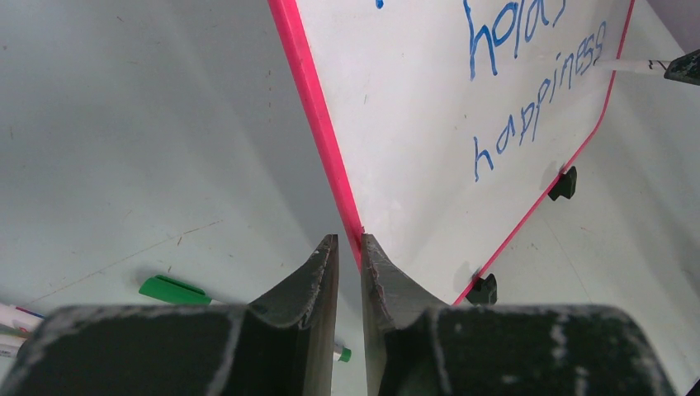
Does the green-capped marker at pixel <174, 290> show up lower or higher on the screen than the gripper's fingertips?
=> lower
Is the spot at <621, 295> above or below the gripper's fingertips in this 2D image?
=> below
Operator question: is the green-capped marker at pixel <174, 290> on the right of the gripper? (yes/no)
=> no
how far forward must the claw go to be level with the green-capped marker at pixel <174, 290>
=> 0.018 m
